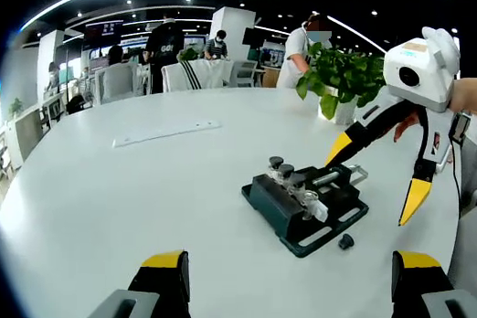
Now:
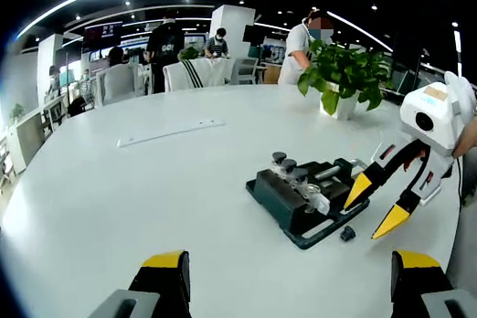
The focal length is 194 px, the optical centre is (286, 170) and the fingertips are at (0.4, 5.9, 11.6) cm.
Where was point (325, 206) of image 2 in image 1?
[323, 213]
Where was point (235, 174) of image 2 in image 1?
[232, 176]
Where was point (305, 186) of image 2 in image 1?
[303, 193]
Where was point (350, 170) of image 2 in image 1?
[349, 176]
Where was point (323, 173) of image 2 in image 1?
[321, 178]
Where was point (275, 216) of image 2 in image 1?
[271, 222]
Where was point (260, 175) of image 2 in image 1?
[256, 180]
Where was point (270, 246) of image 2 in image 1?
[267, 252]
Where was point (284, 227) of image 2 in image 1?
[280, 235]
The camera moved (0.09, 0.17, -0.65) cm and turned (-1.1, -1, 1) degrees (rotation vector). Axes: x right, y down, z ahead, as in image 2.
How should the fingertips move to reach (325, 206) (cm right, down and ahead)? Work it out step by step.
Match in image 1: (323, 213)
Lens distortion: small
Without the rotation = (323, 213) rotated by (1.1, 1, -1) degrees = (327, 209)
Shift in y = 209 − 206 = 3 px, too small to triangulate
Estimated depth ≈ 22.6 cm
Right of the camera = (x − centre x) × depth ÷ focal length = (325 − 286) × 22.6 ÷ 194 = 4.5 cm
Down from the camera = (y − centre y) × depth ÷ focal length = (206 − 170) × 22.6 ÷ 194 = 4.2 cm
From the fingertips = (right, down, depth) − fingertips = (4.5, 4.2, 22.6) − (0.4, 5.9, 11.6) = (4.1, -1.7, 11.0) cm
Between the fingers? no
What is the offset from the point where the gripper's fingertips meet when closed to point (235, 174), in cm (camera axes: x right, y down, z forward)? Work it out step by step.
Match in image 1: (232, 176)
Lens distortion: small
Without the rotation = (232, 176) rotated by (1.1, 1, -1) degrees = (236, 173)
Shift in x = 236 − 235 = 1 px, too small to triangulate
Estimated depth ≈ 32.1 cm
Right of the camera ≈ -8.8 cm
Down from the camera ≈ 0.6 cm
From the fingertips = (right, down, depth) − fingertips = (-8.8, 0.6, 32.1) − (0.4, 5.9, 11.6) = (-9.2, -5.3, 20.5) cm
Between the fingers? no
